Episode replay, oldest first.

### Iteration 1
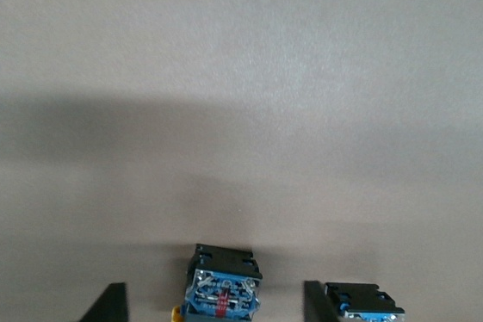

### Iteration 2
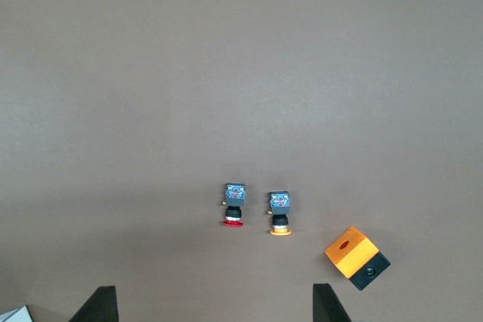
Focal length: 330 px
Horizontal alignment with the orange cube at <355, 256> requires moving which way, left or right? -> right
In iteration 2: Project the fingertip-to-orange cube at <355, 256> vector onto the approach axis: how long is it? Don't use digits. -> three hundred seventy-five millimetres
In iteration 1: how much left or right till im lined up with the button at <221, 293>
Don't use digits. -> right: three millimetres
